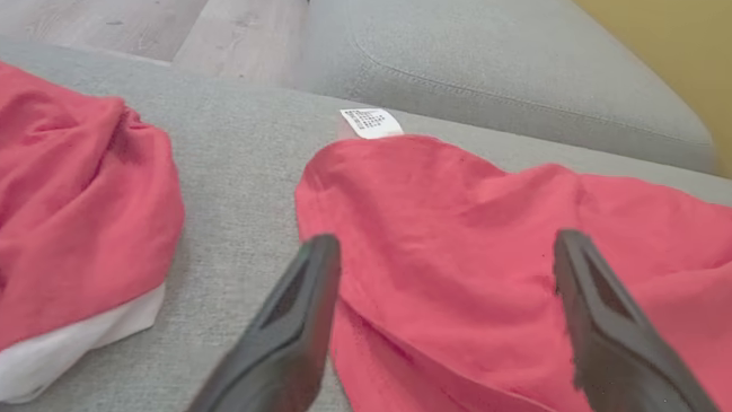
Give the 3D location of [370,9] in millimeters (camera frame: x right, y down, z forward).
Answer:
(7, -259, 731)

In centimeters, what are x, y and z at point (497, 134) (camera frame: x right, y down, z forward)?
(11.1, -6.0, 45.4)

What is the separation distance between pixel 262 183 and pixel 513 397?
0.172m

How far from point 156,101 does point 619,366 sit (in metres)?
0.340

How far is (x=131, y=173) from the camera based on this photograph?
244 mm

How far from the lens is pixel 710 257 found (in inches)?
12.03

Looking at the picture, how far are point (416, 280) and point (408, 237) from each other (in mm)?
21

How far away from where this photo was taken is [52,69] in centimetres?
37.0

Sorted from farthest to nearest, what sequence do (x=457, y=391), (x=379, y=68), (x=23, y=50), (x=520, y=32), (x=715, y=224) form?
1. (x=520, y=32)
2. (x=379, y=68)
3. (x=23, y=50)
4. (x=715, y=224)
5. (x=457, y=391)

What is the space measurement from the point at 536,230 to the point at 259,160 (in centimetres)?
15.9

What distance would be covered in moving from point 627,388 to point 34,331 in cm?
17.3

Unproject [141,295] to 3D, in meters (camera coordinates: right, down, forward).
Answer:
(-0.078, 0.031, 0.206)

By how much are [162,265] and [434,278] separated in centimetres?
10.9

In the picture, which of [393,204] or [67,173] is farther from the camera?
[393,204]

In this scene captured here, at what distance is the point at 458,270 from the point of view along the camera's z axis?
244mm

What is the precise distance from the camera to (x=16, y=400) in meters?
0.181

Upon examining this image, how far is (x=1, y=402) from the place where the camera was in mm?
182

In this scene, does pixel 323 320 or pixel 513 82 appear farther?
pixel 513 82

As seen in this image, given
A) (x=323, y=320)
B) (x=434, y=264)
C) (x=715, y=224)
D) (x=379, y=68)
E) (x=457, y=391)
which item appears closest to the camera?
(x=323, y=320)

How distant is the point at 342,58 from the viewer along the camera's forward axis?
0.666 metres

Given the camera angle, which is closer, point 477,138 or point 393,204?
point 393,204

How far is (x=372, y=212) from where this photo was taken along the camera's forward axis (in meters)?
0.265

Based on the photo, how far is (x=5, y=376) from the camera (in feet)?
0.566
